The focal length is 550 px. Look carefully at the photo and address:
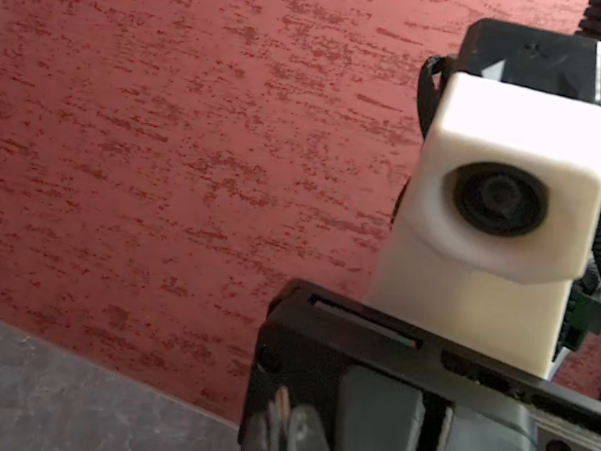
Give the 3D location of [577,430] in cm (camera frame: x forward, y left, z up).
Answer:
(15.4, -7.0, -4.7)

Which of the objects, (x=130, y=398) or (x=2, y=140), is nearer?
(x=130, y=398)

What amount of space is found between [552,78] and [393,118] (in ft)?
2.124

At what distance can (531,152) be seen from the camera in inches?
3.88

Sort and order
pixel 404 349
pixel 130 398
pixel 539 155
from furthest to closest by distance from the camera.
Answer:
1. pixel 130 398
2. pixel 404 349
3. pixel 539 155

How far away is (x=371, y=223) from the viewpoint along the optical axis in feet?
2.555

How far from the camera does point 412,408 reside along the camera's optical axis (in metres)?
0.140

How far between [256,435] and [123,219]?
0.785m

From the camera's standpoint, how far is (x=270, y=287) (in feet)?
2.692

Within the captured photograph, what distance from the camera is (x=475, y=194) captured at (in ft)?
0.369

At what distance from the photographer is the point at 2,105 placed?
0.819 meters

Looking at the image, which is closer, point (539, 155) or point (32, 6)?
point (539, 155)

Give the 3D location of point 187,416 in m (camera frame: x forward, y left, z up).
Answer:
(0.768, 0.150, -0.225)

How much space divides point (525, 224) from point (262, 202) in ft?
2.269

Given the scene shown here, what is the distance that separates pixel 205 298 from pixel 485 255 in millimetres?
749

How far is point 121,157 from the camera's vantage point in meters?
0.810

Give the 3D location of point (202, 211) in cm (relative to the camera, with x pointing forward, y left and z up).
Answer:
(81.0, 14.4, 2.5)

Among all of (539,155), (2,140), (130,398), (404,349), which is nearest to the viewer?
(539,155)

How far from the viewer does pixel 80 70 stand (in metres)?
0.790

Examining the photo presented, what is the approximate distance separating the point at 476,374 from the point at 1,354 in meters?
0.745

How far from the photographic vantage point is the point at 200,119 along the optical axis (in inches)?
30.71

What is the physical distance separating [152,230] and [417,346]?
0.711m

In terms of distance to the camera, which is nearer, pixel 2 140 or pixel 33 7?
pixel 33 7
